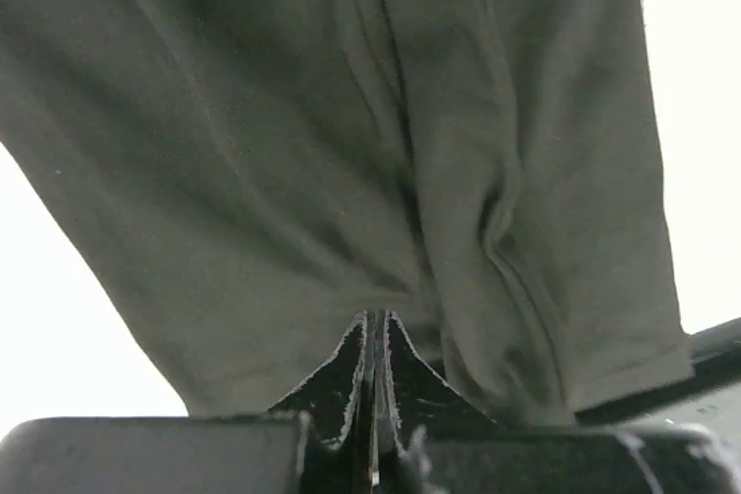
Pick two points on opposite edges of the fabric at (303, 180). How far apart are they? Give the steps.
Physical size: about 20.8 cm
Edge pixels: (30, 180), (661, 180)
Size in the image = 661 - 30 = 631 px
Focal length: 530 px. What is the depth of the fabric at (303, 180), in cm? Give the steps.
Distance from the camera = focal length * physical size / size in the image = 530 * 20.8 / 631 = 17.5 cm
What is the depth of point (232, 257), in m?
0.181
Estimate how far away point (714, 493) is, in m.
0.031
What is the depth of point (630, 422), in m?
0.242
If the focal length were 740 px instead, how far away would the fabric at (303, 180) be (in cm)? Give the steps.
Distance from the camera = focal length * physical size / size in the image = 740 * 20.8 / 631 = 24.4 cm
